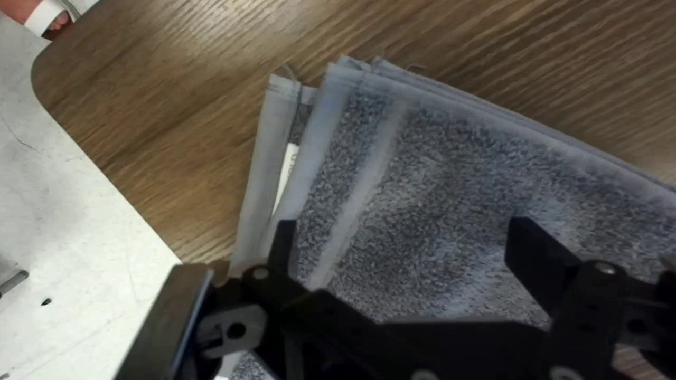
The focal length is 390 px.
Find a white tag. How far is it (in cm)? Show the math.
Pixel: (292, 148)
Endpoints: (276, 207), (293, 144)
Apparent size = √((293 - 276)² + (207 - 144)²) = 65 px
True size ≈ 3.3 cm
Depth = focal length × true size / apparent size = 390 × 3.3 / 65 = 19.8 cm
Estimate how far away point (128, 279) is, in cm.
104.3
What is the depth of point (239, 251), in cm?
20.3
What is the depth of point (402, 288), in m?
0.191
